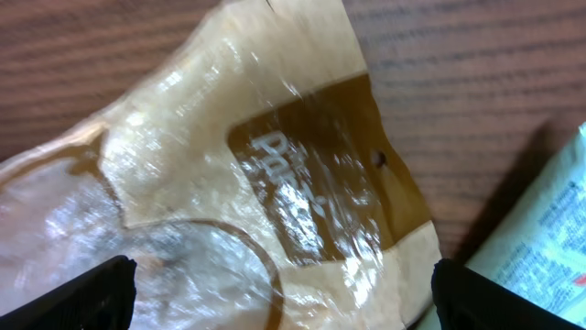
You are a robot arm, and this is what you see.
Question: Assess if the spot at (439, 301) is at a larger distance from the camera than the spot at (288, 71). Yes or no?
Answer: No

Question: Let me know the depth of the spot at (233, 117). Roughly is fine.
Answer: About 122 mm

Question: Find how much deeper the spot at (474, 248) is than the spot at (526, 288) in this image. Roughly is fine.
Answer: About 30 mm

